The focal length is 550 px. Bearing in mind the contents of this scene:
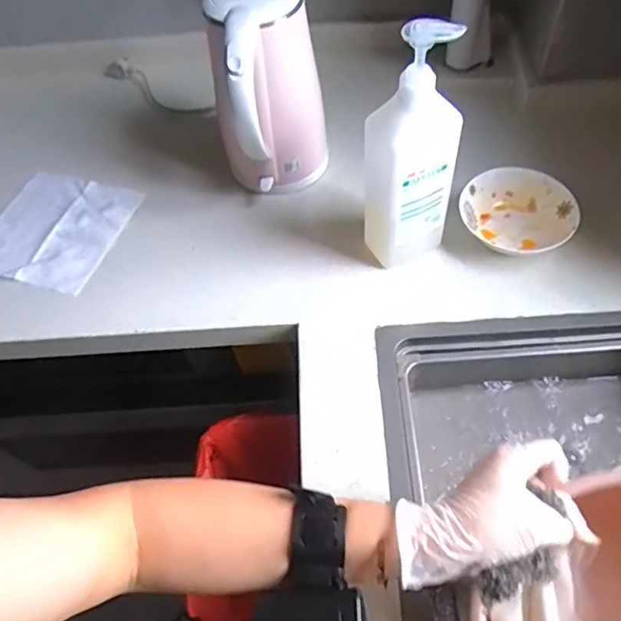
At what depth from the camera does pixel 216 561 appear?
34.7 centimetres

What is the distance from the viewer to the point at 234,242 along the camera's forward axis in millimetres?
758

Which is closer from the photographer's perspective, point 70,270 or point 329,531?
point 329,531

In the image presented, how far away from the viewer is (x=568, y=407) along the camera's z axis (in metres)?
0.661

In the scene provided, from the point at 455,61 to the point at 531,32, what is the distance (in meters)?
0.115

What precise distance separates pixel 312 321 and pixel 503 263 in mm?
255

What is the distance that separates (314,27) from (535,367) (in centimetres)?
67.6

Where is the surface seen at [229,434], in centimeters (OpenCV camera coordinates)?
(-10.5, 16.3, 72.3)

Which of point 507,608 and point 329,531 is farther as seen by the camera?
point 507,608

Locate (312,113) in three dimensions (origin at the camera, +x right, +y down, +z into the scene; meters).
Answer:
(0.004, -0.266, 0.758)

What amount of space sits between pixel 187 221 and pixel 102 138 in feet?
1.566

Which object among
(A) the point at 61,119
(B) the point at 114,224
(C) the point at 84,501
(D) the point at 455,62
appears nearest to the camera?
(C) the point at 84,501

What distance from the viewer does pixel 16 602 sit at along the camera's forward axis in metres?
0.262

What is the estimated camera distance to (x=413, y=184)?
595 millimetres

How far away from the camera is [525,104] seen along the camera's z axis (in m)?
0.834

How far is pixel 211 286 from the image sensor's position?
716 mm

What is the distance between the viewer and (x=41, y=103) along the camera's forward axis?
109.9 cm

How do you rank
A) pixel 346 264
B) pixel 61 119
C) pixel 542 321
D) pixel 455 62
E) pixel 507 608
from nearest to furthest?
pixel 507 608 < pixel 542 321 < pixel 346 264 < pixel 455 62 < pixel 61 119

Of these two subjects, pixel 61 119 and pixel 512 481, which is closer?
pixel 512 481

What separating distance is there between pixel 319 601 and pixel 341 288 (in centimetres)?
40.0

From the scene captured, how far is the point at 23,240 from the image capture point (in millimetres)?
816

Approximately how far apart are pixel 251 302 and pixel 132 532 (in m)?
0.375

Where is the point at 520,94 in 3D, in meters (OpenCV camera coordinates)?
(0.323, -0.332, 0.847)
